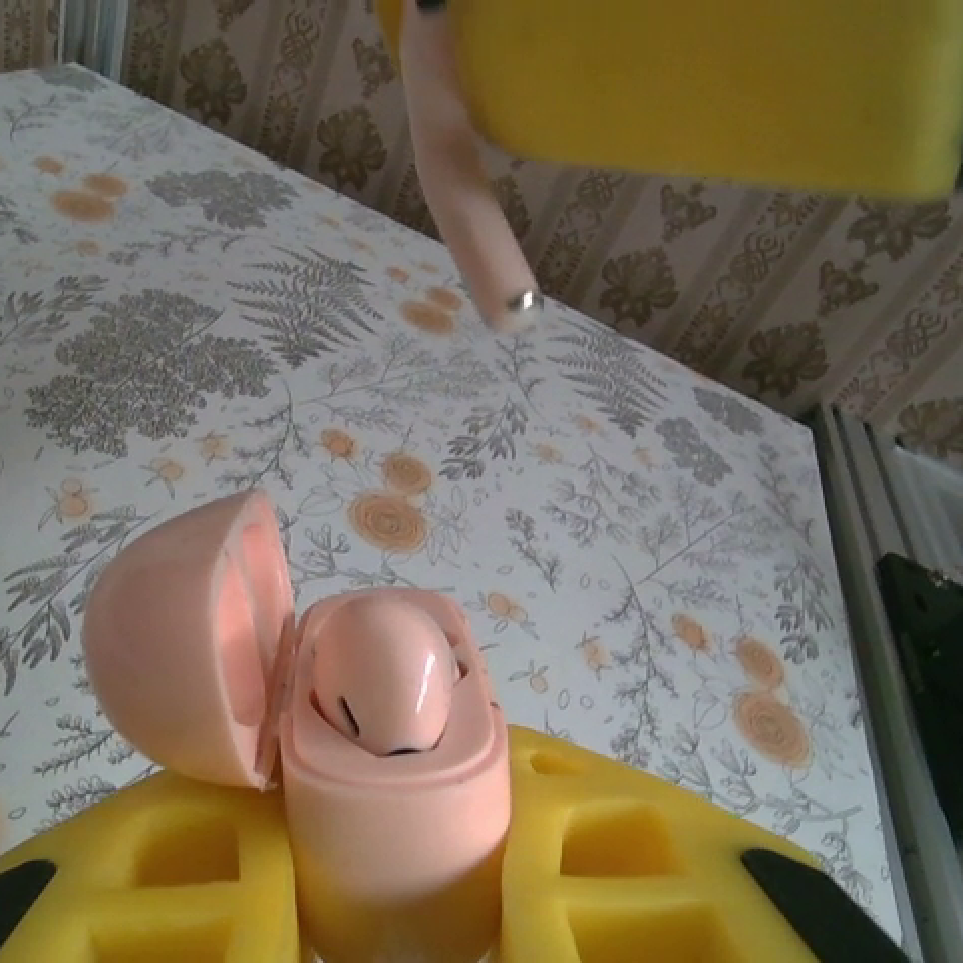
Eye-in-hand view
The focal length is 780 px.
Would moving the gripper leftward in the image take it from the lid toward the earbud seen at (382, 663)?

no

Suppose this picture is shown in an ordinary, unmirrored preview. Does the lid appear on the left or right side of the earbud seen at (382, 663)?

left

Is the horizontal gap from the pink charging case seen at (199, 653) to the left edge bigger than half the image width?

no

